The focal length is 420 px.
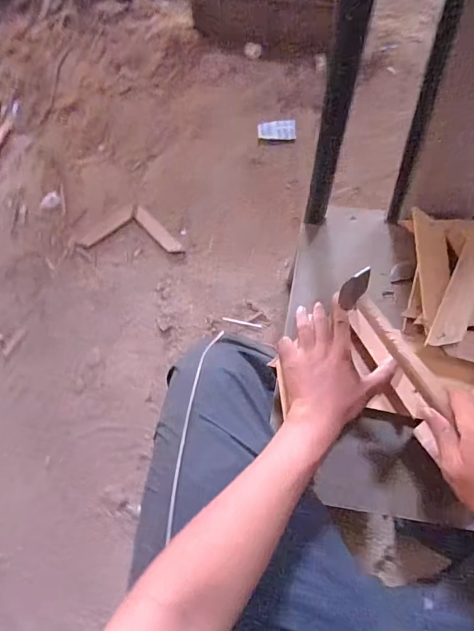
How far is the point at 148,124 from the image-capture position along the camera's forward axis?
1201 millimetres

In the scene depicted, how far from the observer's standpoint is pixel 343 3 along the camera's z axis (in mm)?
1163

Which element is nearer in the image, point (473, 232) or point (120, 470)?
point (473, 232)

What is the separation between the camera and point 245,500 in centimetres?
39.0

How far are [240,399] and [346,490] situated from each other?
0.17 m

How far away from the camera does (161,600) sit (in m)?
0.31

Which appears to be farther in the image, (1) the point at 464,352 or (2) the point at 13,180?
(2) the point at 13,180

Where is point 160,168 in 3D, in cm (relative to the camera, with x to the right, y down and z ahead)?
(-21.4, -40.8, 116.8)

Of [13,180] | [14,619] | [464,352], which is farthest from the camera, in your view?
[13,180]

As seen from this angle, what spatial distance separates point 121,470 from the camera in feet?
3.24

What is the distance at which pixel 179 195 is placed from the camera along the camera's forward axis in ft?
3.75

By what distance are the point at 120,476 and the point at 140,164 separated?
82.6cm

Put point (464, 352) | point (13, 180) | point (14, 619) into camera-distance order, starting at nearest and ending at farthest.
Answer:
1. point (464, 352)
2. point (14, 619)
3. point (13, 180)

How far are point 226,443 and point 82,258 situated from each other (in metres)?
0.81

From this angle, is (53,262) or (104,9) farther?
(104,9)

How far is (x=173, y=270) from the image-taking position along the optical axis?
42.47 inches

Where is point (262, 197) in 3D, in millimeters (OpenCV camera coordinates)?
(68, -317, 1138)

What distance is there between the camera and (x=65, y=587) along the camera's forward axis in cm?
93.0

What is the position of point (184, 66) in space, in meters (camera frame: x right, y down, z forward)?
(-0.152, -0.713, 1.220)

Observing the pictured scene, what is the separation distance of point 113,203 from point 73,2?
24.52 inches

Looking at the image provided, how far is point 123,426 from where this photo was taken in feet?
3.31

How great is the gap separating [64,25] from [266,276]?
95.1 centimetres

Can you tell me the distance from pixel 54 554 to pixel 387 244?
99.7cm
